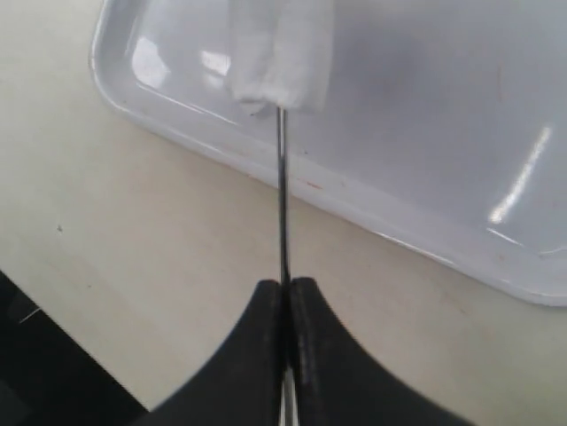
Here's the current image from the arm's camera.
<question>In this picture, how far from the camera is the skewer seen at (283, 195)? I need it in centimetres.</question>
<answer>21.1 centimetres</answer>
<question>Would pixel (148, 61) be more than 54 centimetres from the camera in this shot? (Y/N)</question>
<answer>N</answer>
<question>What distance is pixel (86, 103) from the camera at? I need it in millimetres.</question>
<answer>247 millimetres</answer>
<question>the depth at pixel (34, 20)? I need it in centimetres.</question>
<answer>25.5 centimetres</answer>
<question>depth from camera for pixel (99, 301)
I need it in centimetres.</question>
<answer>25.2 centimetres</answer>
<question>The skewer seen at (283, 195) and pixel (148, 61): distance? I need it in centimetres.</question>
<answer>10.3 centimetres</answer>
